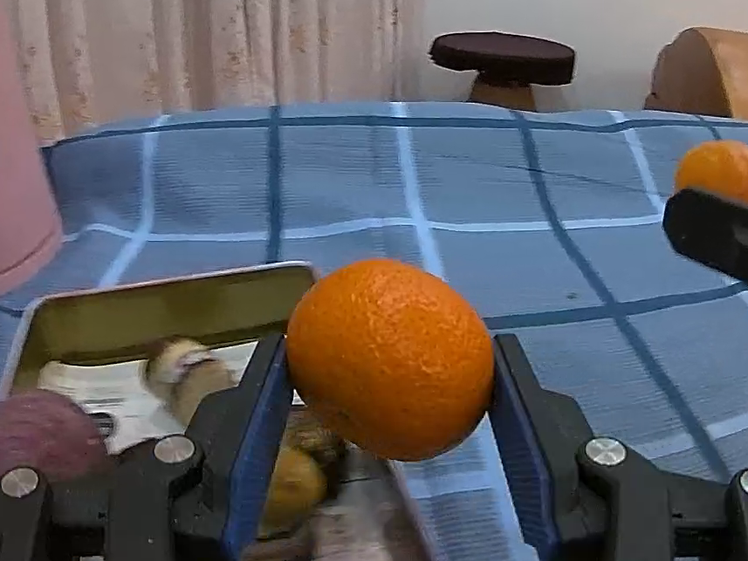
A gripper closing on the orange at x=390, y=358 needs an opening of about 0.044 metres.
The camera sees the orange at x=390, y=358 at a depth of 0.097 metres.
